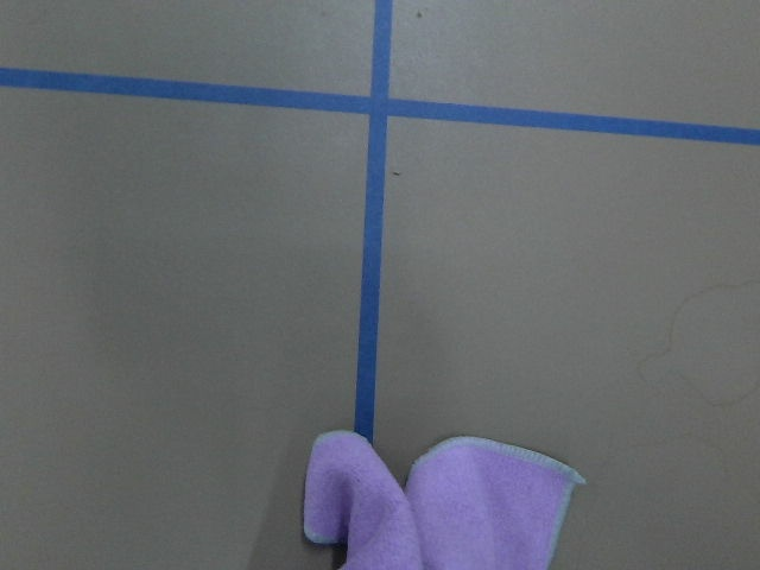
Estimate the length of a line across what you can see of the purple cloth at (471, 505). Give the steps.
True span ≈ 13.7 cm
Endpoints: (306, 499), (566, 509)
Span in the image = sqrt((566 - 306)^2 + (509 - 499)^2) = 260 px
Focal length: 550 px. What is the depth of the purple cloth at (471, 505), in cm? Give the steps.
Depth = focal length * true span / span in the image = 550 * 13.7 / 260 = 29.0 cm
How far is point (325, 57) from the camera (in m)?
0.31
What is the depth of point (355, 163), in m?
0.30
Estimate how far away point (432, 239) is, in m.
0.30
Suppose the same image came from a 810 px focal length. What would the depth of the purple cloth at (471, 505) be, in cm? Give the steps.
Depth = focal length * true span / span in the image = 810 * 13.7 / 260 = 42.7 cm
